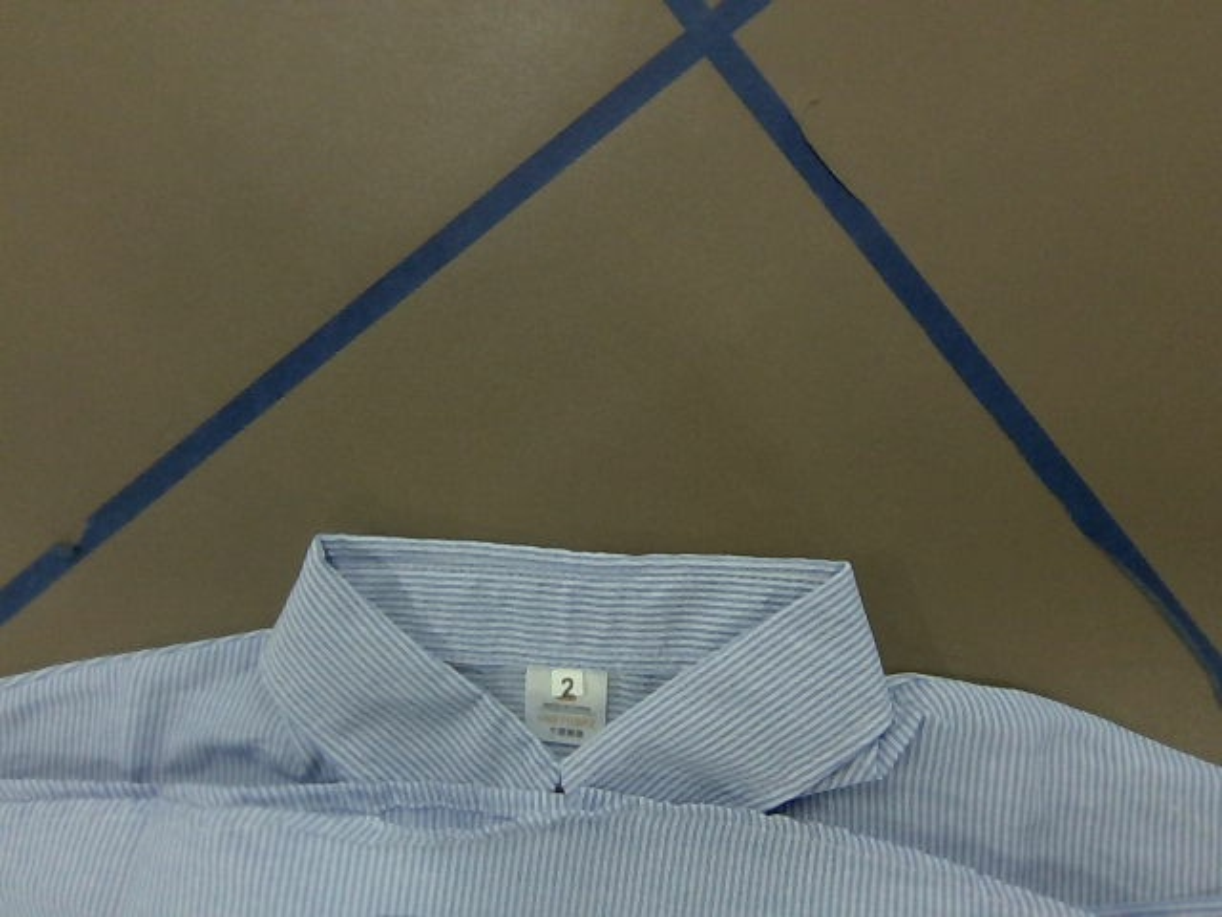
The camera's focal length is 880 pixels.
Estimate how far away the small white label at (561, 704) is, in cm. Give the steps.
True size ≈ 2.4 cm
Opposite edges: (526, 703), (604, 707)
Size in the image = √((604 - 526)² + (707 - 703)²) = 78 px
Distance = focal length · true size / size in the image = 880 · 2.4 / 78 = 27.1 cm
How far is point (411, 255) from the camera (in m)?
0.282
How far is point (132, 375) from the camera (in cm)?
28.8
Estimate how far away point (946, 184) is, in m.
0.269
